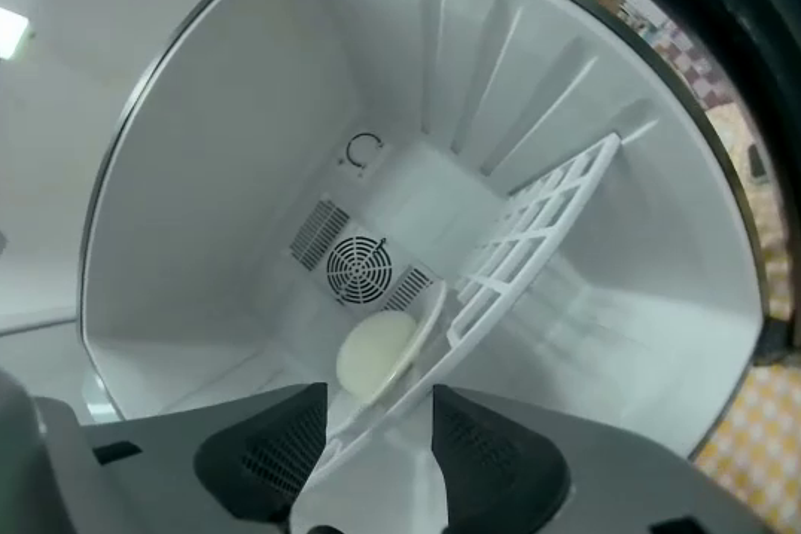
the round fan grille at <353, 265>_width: 83 mm
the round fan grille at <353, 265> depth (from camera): 274 mm
